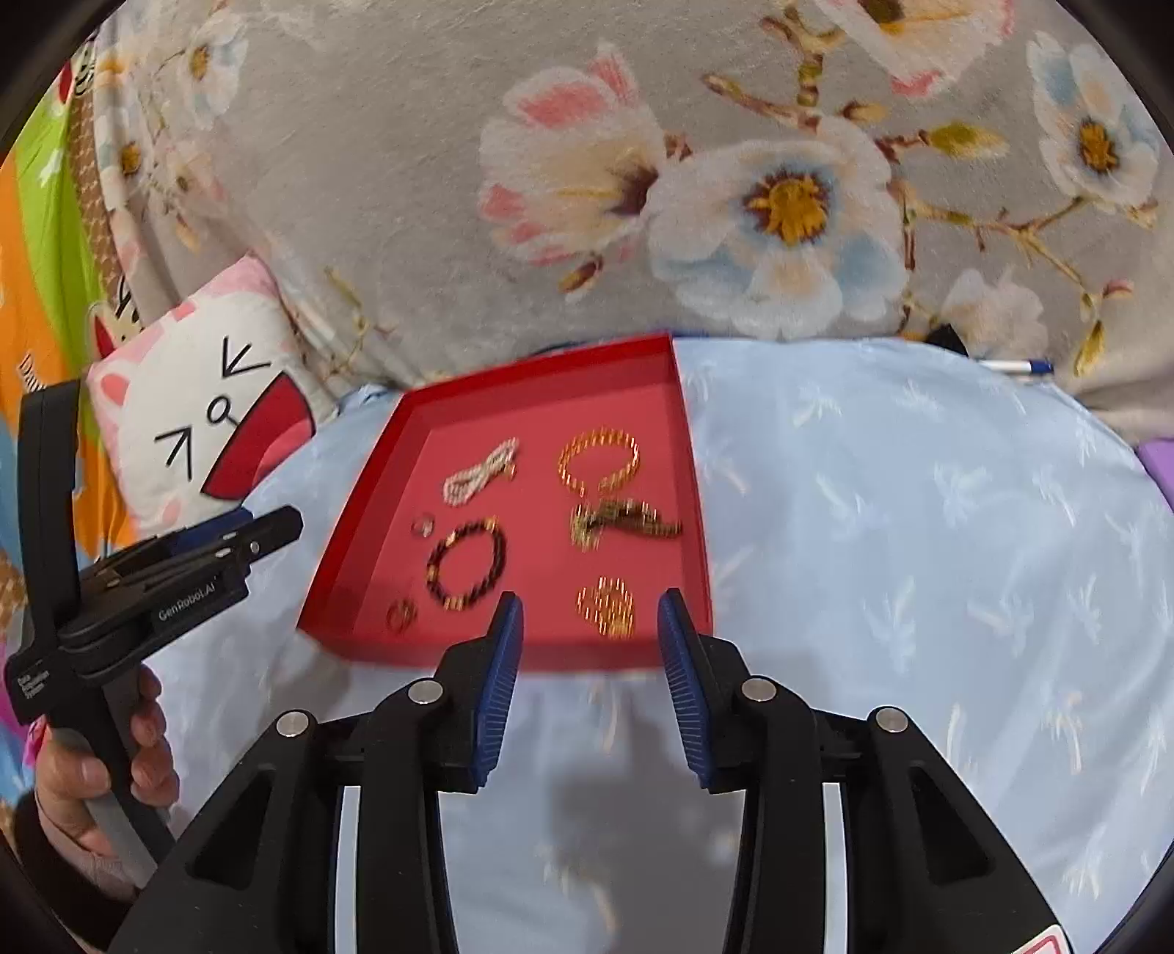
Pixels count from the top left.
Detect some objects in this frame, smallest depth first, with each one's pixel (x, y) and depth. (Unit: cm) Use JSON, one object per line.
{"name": "gold bracelet", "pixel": [609, 605], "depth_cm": 25.0}
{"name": "black bead bracelet", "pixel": [450, 602], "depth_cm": 27.5}
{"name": "small ring", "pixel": [401, 613], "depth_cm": 27.9}
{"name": "red tray", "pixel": [368, 599], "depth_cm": 29.5}
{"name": "small ring", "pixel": [423, 526], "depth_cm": 33.2}
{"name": "gold bracelet", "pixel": [606, 437], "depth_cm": 34.1}

